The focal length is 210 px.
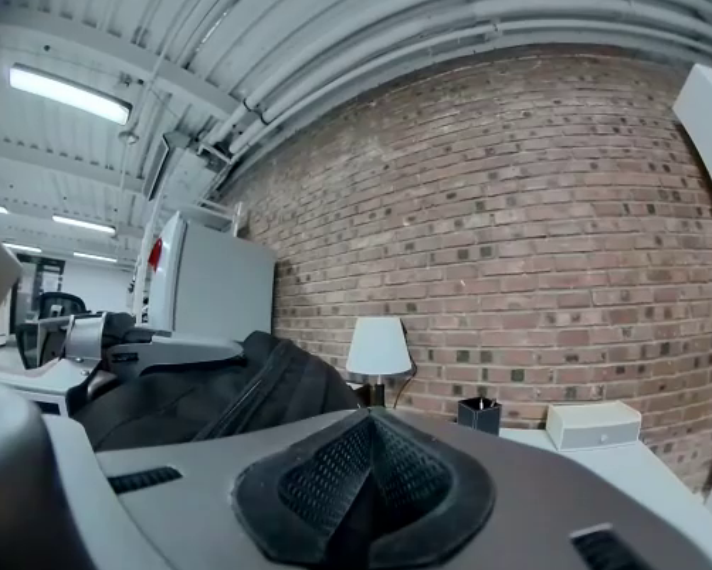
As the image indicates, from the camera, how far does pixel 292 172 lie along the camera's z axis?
139.8cm

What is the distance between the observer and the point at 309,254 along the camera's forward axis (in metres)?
1.14

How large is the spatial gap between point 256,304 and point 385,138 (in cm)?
108.2

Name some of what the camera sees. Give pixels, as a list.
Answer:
- backpack (206, 390)

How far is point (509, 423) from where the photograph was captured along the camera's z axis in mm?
511

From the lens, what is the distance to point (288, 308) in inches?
46.29

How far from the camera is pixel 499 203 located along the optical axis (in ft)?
2.14

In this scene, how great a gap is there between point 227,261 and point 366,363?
0.81m

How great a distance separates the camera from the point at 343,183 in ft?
3.58

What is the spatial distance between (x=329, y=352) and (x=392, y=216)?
0.67 m

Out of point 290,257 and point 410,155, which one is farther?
point 290,257

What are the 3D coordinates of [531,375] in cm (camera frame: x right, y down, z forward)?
(54.7, 27.4, 51.2)

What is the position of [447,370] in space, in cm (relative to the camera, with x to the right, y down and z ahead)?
(31.6, 29.5, 66.5)

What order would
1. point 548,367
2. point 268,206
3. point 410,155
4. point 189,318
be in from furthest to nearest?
point 268,206 → point 410,155 → point 189,318 → point 548,367

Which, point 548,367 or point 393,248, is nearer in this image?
point 548,367

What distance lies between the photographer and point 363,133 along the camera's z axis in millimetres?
1085

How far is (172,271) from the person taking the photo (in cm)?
73.8

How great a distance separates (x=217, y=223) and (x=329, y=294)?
1.29m
